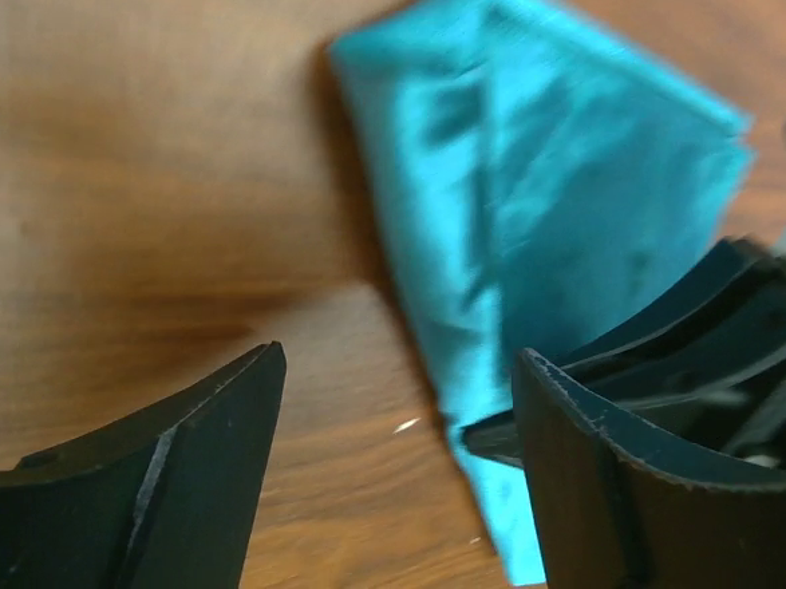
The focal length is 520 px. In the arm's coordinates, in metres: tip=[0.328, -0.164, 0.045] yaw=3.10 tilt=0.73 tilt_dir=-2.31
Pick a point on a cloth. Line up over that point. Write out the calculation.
Cloth: pixel (555, 174)
Going straight down, the gripper lands at: (349, 317)
Offset right in the image ≈ 0.085 m
Offset up in the image ≈ 0.045 m
Image right, in the arm's axes = (cos(yaw), sin(yaw)) = (cos(3.10), sin(3.10)) = (-0.999, 0.042)
Image up, in the arm's axes = (-sin(yaw), cos(yaw)) = (-0.042, -0.999)
Move = offset right × image right + offset up × image up = 0.085 × (-0.999, 0.042) + 0.045 × (-0.042, -0.999) = (-0.087, -0.041) m
Goal = tip + move = (0.328, -0.164) + (-0.087, -0.041) = (0.241, -0.205) m
Distance to move = √((-0.087)² + (-0.041)²) = 0.096 m
Already lined up (within 0.02 m)? 0.096 ≥ 0.02, so no
